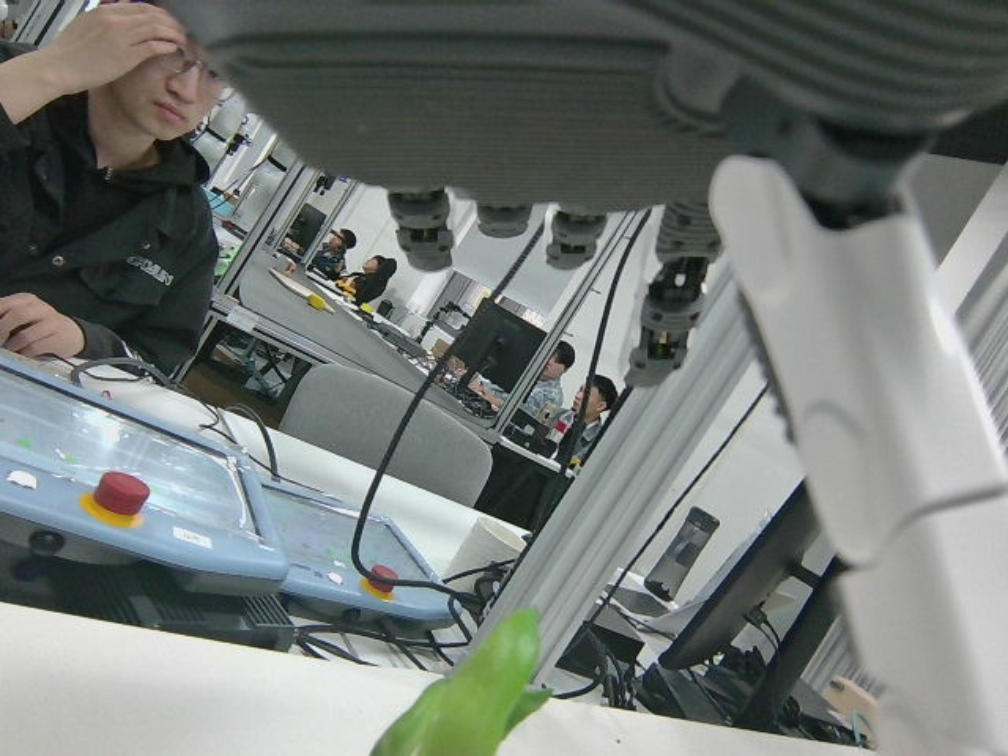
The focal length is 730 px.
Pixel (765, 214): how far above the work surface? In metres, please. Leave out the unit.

0.270

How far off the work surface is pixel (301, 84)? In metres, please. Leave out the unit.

0.252

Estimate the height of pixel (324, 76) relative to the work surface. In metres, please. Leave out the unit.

0.254

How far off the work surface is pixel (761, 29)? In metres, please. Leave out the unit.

0.277

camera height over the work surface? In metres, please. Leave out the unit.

0.244

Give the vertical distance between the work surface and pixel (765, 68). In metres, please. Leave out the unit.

0.276

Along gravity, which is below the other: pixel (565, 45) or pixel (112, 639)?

pixel (112, 639)

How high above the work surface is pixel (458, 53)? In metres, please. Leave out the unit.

0.264

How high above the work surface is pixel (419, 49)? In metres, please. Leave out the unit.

0.262

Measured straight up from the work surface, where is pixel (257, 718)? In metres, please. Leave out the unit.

0.000

